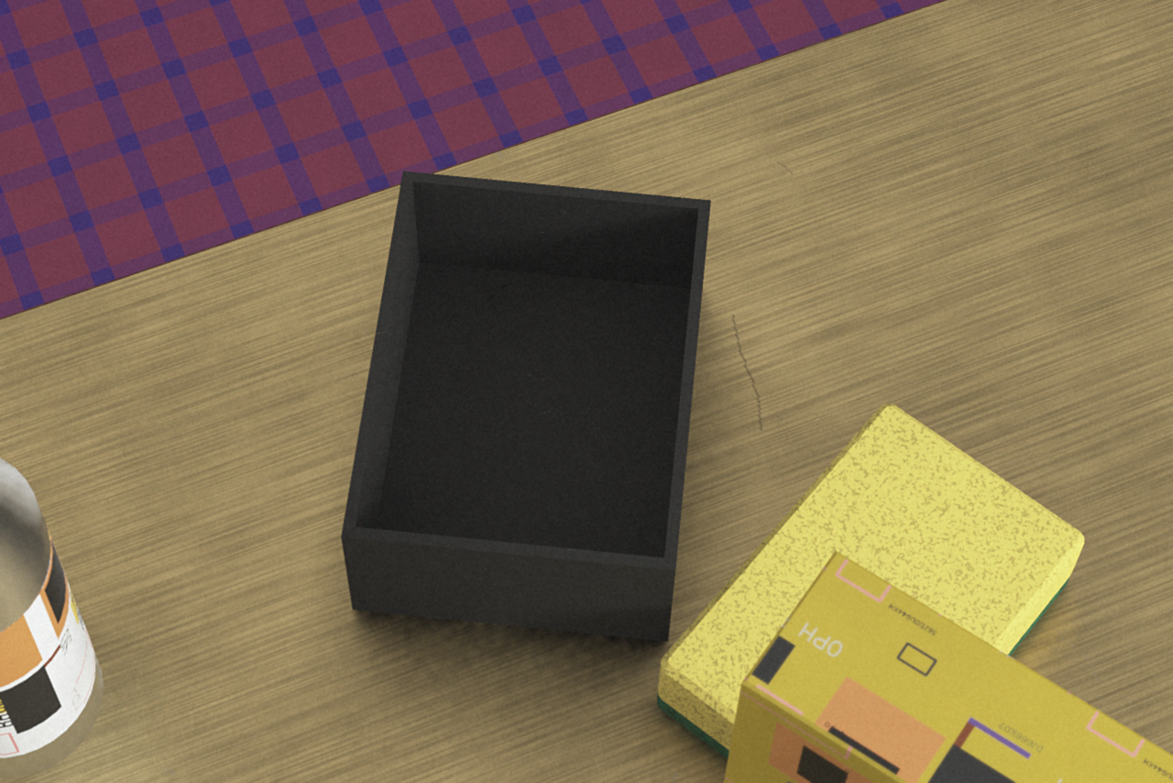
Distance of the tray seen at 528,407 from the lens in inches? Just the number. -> 29.7
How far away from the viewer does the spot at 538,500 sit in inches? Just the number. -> 29.1
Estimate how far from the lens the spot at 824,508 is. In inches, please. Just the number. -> 28.0
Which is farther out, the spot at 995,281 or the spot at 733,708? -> spot at 995,281
